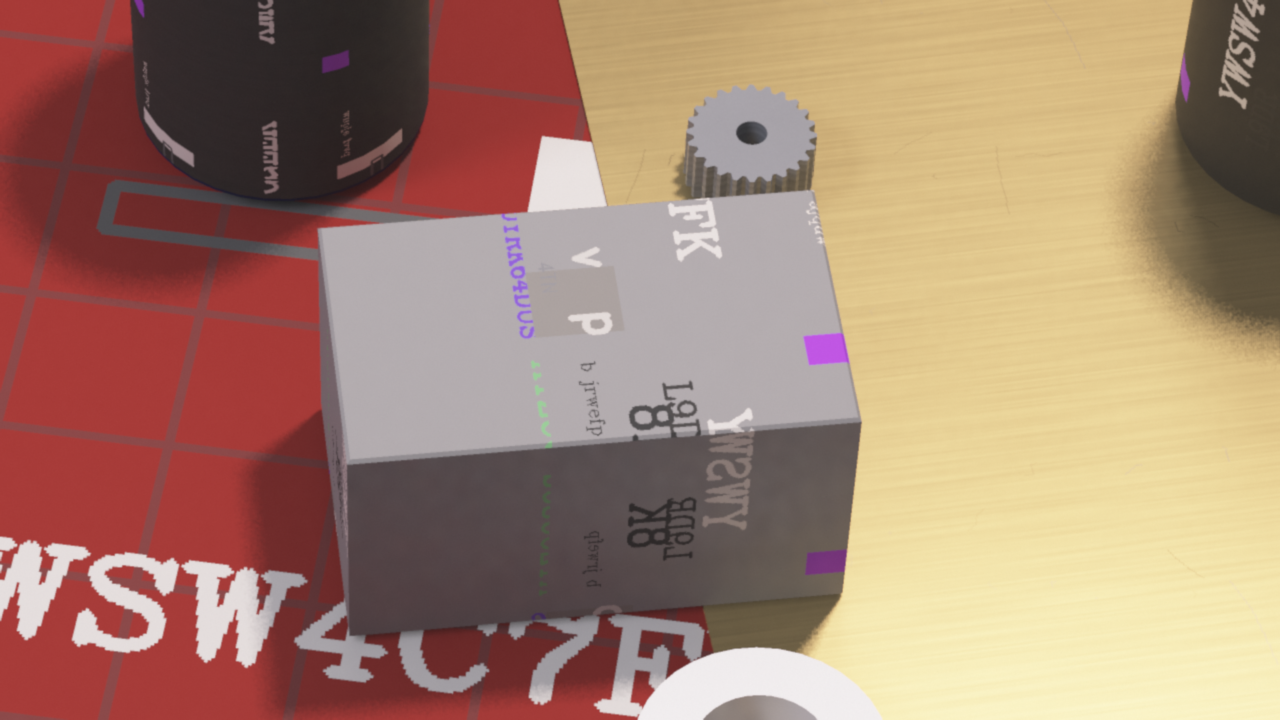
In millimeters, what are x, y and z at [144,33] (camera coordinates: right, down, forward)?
(-121, -80, 1235)

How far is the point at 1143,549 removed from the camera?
1.200 metres

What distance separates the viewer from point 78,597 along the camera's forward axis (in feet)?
3.873

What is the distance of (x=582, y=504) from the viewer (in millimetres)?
1147

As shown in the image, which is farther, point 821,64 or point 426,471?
point 821,64

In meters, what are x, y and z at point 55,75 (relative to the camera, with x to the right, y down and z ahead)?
(-0.149, -0.072, 1.284)

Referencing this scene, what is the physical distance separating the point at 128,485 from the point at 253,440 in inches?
1.28

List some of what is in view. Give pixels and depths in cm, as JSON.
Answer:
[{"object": "box", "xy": [585, 411], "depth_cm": 113.5}]

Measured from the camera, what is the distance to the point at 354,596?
1162 mm

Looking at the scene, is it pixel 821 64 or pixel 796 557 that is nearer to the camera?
pixel 796 557

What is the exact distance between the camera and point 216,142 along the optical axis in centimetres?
124.2

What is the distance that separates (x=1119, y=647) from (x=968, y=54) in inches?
7.47

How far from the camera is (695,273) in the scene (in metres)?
1.162

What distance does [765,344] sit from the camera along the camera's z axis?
114.9cm

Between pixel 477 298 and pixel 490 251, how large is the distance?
1.5 centimetres

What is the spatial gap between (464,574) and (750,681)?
0.071 metres

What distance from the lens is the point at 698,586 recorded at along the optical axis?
117.7cm
